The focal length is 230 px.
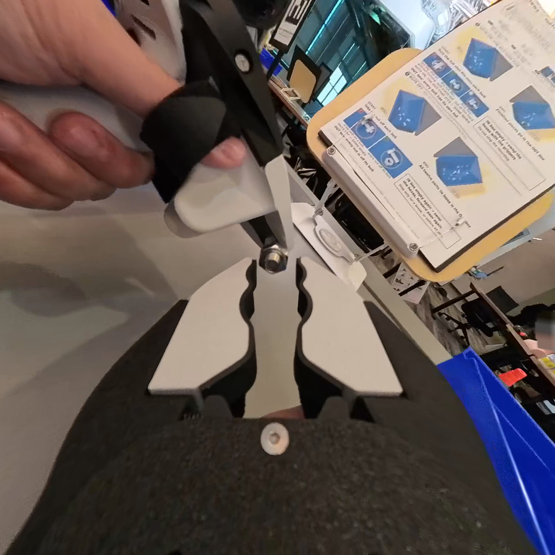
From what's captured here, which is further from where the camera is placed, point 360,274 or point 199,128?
point 360,274

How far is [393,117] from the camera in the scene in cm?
36.8

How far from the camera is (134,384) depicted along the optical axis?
6.3cm

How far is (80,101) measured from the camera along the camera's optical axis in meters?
0.089

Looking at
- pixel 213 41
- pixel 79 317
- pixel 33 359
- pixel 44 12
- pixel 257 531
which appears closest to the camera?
pixel 257 531

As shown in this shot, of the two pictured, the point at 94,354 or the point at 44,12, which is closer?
the point at 44,12

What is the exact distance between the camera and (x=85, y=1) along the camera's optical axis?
2.70 inches

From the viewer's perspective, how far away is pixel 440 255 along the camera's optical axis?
34.7 centimetres

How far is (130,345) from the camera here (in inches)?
6.00

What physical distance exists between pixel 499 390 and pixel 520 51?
52.2cm

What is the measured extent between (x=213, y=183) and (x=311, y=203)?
53.3 cm

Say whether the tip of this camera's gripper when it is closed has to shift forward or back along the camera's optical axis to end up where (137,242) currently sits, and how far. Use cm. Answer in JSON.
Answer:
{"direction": "forward", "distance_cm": 5.8}

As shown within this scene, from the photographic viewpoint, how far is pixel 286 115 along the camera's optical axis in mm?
2498

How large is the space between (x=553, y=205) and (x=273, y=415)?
7.262 meters

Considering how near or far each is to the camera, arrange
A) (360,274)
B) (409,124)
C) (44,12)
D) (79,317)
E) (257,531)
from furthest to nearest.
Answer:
(360,274) > (409,124) > (79,317) > (44,12) > (257,531)

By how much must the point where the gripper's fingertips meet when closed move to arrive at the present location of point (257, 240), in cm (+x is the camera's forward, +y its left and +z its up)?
(2.5, 1.4, 1.7)

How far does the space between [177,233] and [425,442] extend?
14.9cm

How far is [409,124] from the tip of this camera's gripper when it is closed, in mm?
380

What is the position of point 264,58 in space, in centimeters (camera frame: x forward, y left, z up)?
(203.5, 11.2, 191.6)

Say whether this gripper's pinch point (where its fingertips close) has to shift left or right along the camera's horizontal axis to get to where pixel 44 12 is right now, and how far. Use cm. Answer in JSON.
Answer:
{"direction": "left", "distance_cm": 6.5}

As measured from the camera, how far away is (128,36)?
7.8 cm

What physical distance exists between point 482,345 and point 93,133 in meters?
6.225

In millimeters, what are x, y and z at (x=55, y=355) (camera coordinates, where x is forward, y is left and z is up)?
(126, 120, -43)

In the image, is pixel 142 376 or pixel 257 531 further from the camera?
pixel 142 376

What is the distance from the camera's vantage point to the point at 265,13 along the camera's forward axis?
0.145m

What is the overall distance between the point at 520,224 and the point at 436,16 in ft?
17.846

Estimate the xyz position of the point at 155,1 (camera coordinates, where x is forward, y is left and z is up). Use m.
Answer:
(0.089, 0.046, 0.105)
